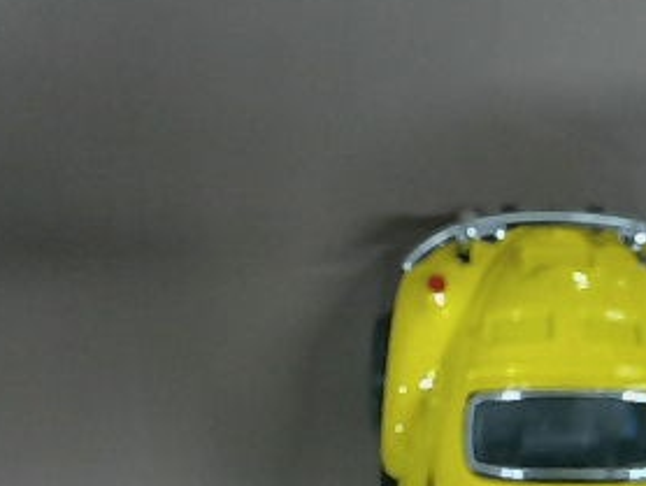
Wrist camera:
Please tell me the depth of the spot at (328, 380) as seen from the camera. 16.6 centimeters
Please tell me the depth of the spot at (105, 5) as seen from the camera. 15.4 centimeters
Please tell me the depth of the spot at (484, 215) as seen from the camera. 15.7 centimeters
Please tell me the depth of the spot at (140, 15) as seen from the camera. 15.4 centimeters
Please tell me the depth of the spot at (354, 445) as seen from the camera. 16.8 centimeters
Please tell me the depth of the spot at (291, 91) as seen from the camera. 15.5 centimeters
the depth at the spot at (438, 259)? 14.4 centimeters
